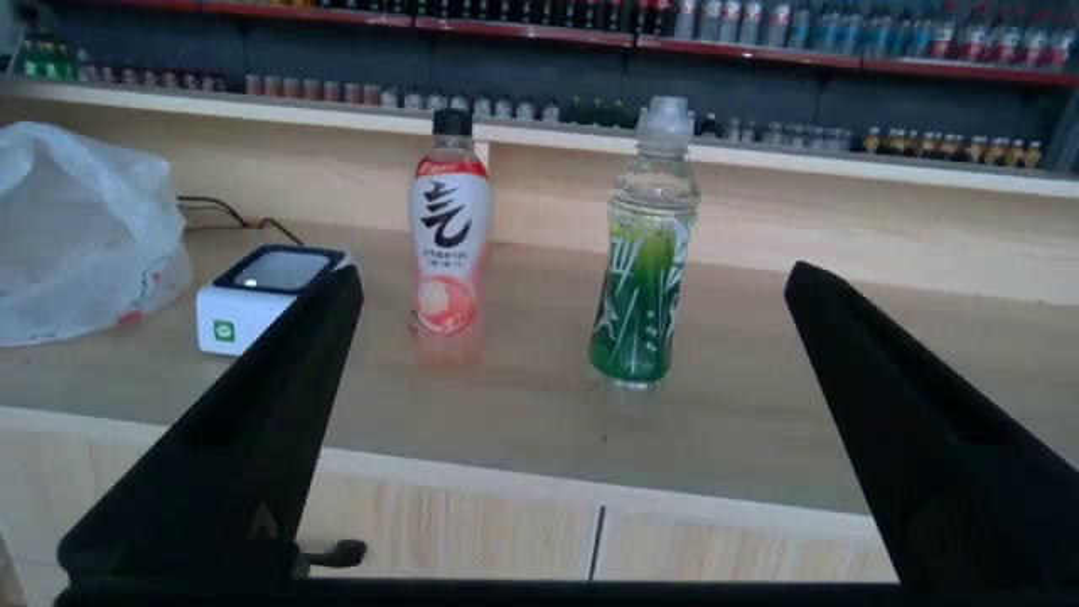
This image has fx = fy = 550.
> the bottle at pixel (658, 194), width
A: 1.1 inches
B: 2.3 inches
B
